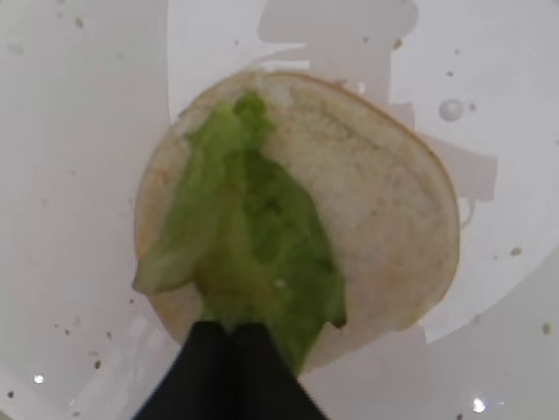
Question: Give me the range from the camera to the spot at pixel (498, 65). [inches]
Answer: 6.6 inches

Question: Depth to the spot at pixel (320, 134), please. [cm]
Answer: 16.5 centimetres

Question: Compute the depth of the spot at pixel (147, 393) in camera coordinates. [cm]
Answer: 20.6 centimetres

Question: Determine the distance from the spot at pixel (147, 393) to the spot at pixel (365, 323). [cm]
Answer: 7.9 centimetres

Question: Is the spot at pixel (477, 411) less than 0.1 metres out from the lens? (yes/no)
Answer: no

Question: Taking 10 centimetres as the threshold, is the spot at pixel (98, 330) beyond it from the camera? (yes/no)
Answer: yes

